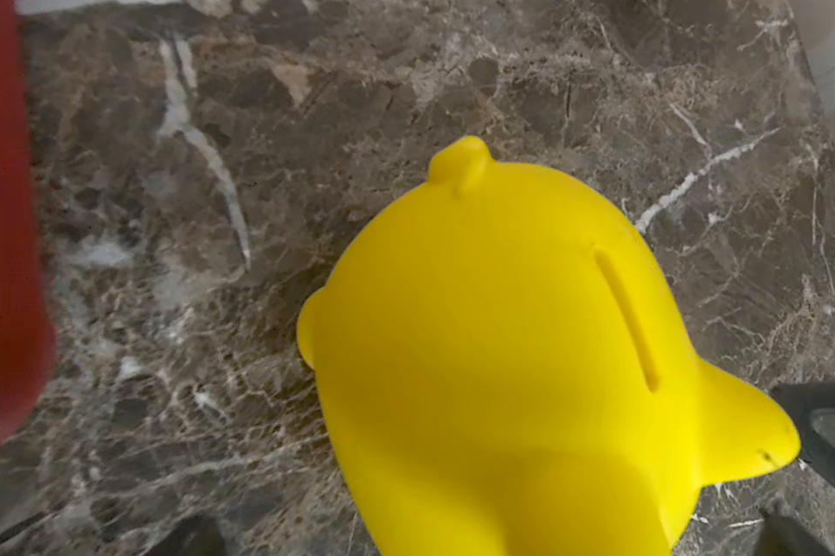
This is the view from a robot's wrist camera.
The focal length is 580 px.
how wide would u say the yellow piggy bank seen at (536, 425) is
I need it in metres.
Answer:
Just about 0.094 m.
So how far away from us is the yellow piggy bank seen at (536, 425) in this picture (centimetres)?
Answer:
Around 11.8 cm.
